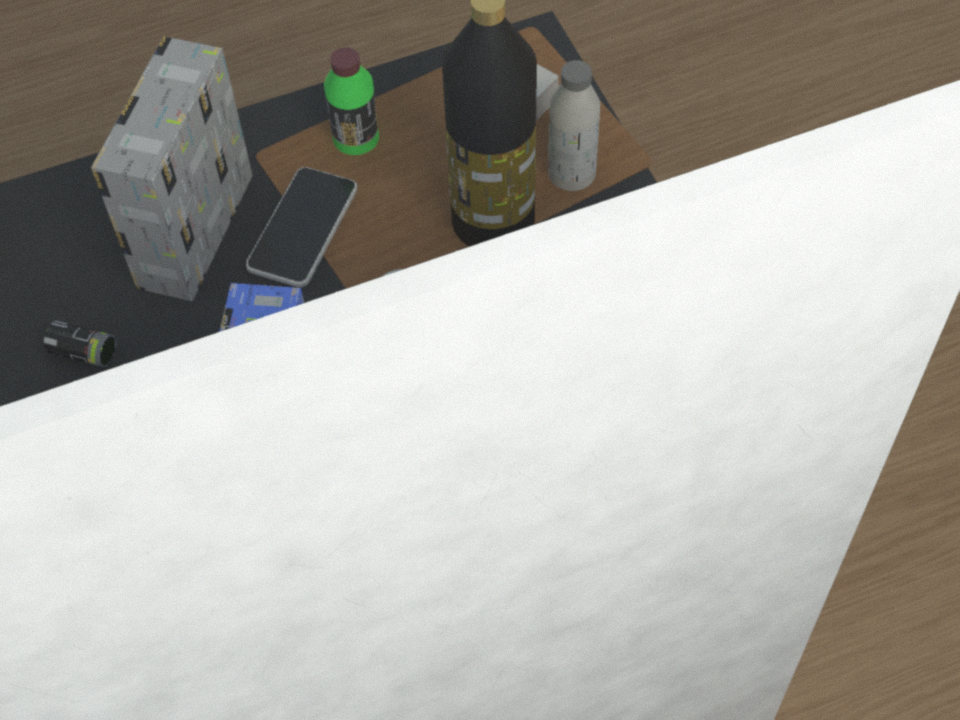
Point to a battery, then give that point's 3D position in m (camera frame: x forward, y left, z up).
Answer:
(79, 343), at (1.461, 0.393, 0.016)

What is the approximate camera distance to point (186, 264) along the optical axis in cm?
148.3

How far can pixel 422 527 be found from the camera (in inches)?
41.72

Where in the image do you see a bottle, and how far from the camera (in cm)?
[573, 129], 150.4 cm

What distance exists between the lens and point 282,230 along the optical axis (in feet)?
5.108

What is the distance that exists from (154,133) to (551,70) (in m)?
0.496

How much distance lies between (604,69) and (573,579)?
1790 millimetres

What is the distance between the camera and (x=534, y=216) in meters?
1.553

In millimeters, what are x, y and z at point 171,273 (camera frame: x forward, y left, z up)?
(1487, 308, 86)

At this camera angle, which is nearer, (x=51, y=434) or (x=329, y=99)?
(x=51, y=434)

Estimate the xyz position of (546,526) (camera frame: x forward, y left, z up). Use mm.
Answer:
(1141, -51, -128)

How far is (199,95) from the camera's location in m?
1.419

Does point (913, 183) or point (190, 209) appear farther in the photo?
point (190, 209)

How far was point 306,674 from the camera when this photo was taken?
119.0cm

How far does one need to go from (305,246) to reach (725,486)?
1.806 ft

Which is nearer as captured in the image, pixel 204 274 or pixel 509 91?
pixel 509 91

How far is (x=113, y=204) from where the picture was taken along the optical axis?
1.412m

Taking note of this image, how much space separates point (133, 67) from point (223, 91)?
1.516 metres

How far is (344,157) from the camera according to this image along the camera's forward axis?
1619 millimetres
